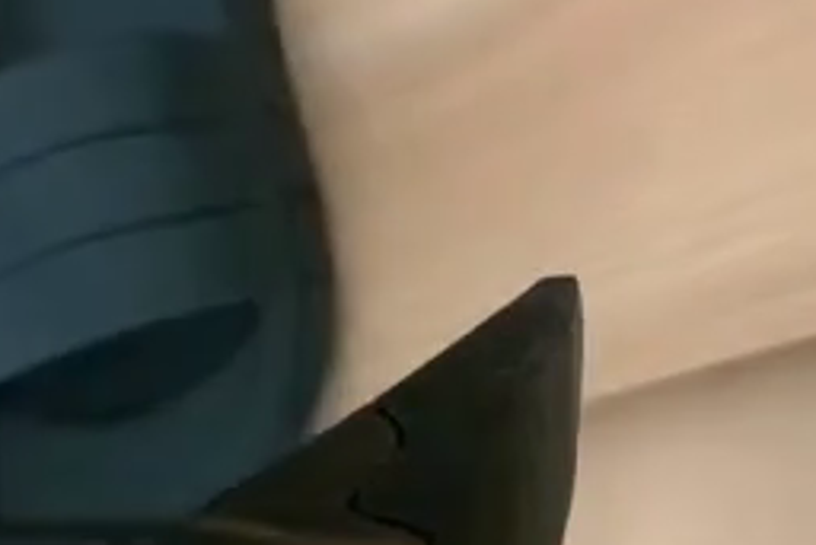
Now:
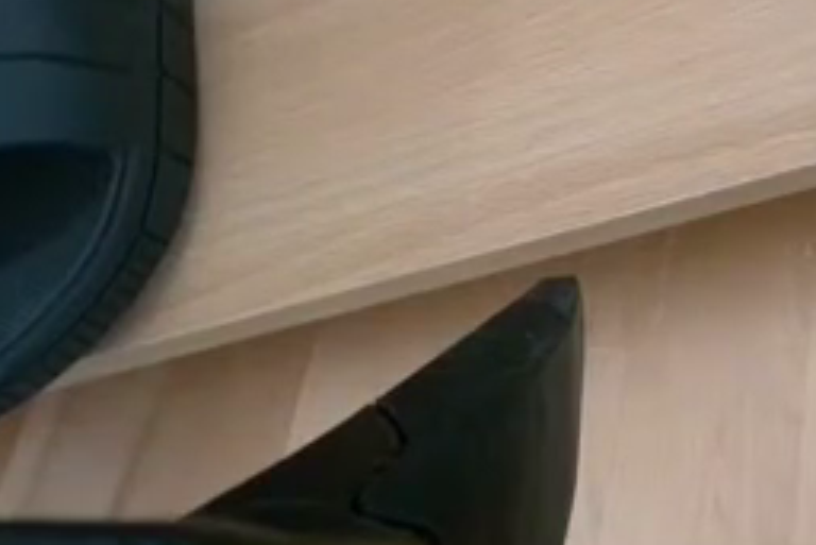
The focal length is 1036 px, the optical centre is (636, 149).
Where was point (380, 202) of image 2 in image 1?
hidden
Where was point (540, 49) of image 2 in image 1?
[690, 138]
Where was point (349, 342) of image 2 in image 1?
hidden
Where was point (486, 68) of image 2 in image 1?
[633, 161]
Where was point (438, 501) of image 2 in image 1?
on the gripper
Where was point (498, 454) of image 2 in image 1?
on the gripper
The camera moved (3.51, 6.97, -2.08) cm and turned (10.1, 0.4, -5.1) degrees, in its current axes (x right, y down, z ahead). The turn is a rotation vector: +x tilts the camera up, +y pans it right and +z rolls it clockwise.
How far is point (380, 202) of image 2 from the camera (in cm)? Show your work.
In image 1: hidden, so can't triangulate
Depth by eye ≈ 26.5 cm
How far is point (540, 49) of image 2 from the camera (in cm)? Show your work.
In image 1: (690, 138)
Lens distortion: small
Corrected for the turn = (690, 138) rotated by (-10.1, -0.4, 5.1) degrees = (676, 327)
Parallax in y = 327 - 49 = 278 px
Pixels from centre = 327 - 149 = 178 px
Depth = (focal length · move down - pixels from centre · move ahead) / parallax = (1036 · 6.97 - 178 · (-2.08)) / 278 = (7220.92 - (-370.24)) / 278 = 7591.16 / 278 = 27.3 cm
